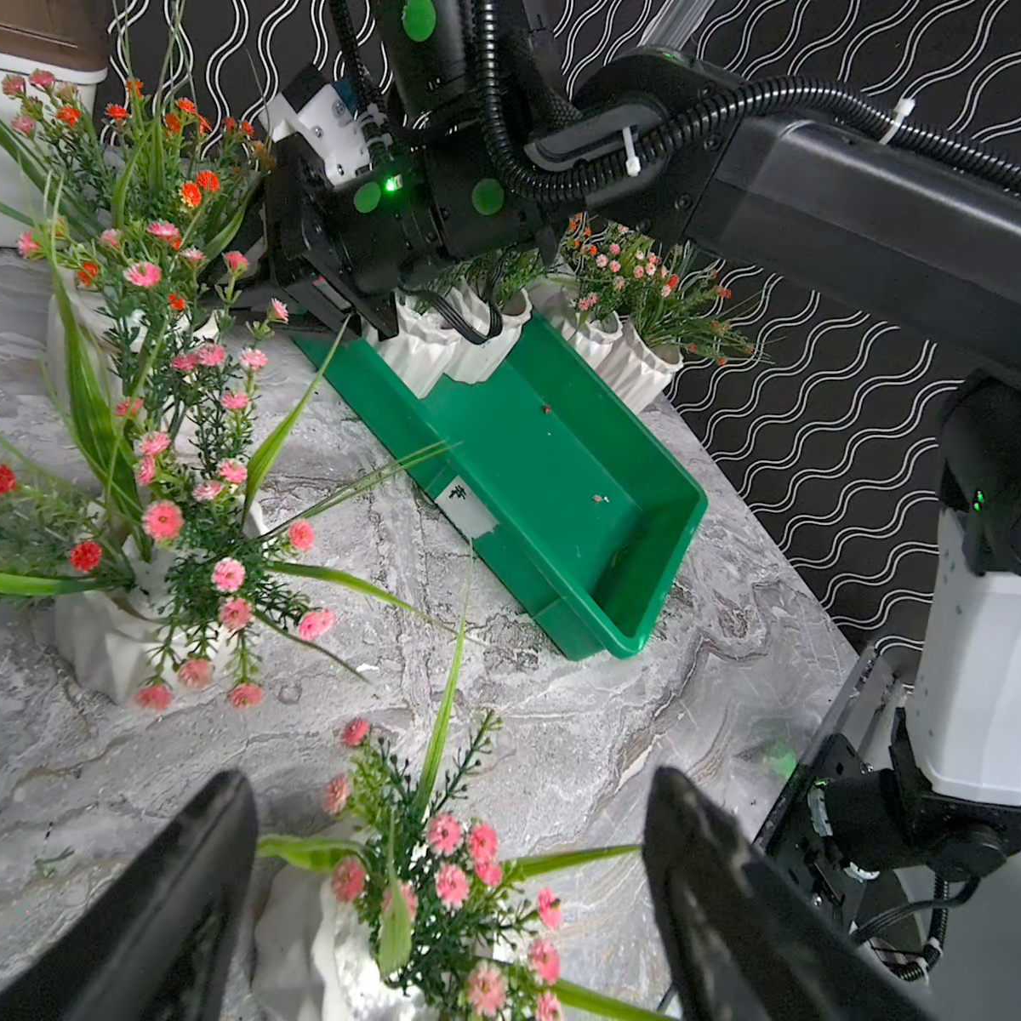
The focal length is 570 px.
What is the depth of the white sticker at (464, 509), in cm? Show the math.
True size ~ 4.5 cm
Edges: (445, 487), (485, 534)
Size in pixels = sqrt((485 - 445)**2 + (534 - 487)**2) = 62 px
Distance = focal length * true size / size in pixels = 570 * 4.5 / 62 = 41.4 cm
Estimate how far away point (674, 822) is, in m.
0.086
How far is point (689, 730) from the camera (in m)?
0.474
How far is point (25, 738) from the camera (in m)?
0.258
